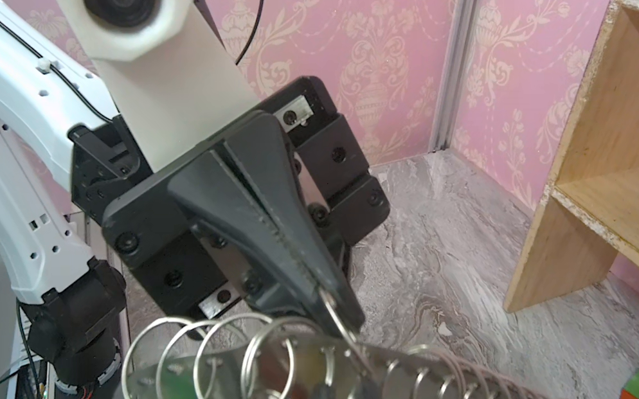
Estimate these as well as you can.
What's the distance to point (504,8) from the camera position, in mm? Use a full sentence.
Point (504,8) is at a depth of 811 millimeters.
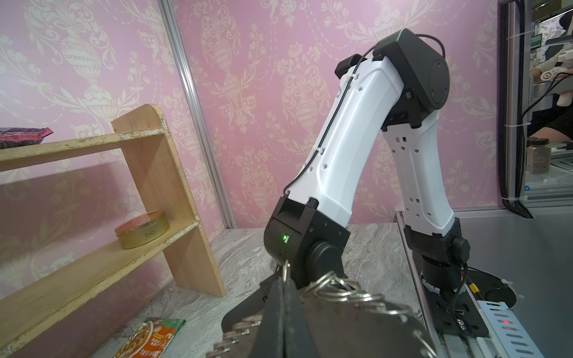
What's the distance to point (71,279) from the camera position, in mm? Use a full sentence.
Point (71,279) is at a depth of 357 millimeters.
